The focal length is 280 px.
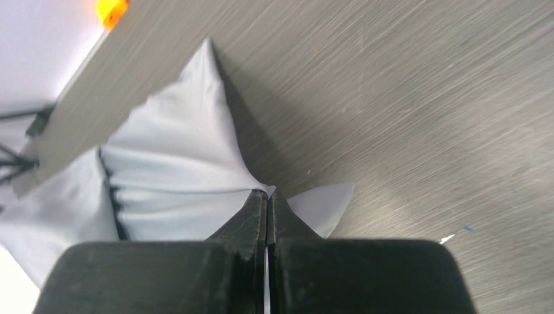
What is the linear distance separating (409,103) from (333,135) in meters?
0.090

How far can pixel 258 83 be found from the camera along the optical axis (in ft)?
1.260

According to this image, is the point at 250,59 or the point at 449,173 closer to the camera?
the point at 449,173

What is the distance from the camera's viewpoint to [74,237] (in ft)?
1.507

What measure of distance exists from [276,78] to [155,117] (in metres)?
0.209

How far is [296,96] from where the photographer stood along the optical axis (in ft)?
1.183

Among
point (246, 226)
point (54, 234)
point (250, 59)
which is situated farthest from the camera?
point (54, 234)

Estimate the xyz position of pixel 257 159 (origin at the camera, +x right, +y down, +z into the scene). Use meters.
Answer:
(-0.023, -0.002, 0.393)

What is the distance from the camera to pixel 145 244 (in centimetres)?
3.5

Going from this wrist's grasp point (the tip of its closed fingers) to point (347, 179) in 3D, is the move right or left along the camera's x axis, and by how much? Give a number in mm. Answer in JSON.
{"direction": "right", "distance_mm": 91}

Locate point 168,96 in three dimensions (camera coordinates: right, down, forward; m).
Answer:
(-0.166, -0.101, 0.445)

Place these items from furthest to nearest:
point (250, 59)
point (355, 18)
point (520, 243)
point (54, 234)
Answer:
point (54, 234) → point (250, 59) → point (355, 18) → point (520, 243)

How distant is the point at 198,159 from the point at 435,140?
0.974 ft

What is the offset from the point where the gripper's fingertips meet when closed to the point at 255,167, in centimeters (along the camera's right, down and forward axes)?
(-2.2, -0.9, 24.5)

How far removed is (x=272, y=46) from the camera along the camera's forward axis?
0.371m

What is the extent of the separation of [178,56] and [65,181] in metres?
0.317

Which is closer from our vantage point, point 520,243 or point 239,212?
point 239,212

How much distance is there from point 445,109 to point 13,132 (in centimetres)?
82.8

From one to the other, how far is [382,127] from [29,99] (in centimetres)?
70.0

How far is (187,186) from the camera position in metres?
0.414

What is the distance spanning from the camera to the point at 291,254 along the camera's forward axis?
36mm

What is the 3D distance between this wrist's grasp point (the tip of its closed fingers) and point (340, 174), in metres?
0.211

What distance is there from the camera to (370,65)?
318 mm

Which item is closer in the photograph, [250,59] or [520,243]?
[520,243]

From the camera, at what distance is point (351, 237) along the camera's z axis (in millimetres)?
342

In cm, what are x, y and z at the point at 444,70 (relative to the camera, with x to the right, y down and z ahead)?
(17.5, -9.2, 28.7)

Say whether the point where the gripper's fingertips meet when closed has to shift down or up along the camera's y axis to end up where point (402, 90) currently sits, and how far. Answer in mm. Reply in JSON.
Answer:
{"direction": "up", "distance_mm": 94}
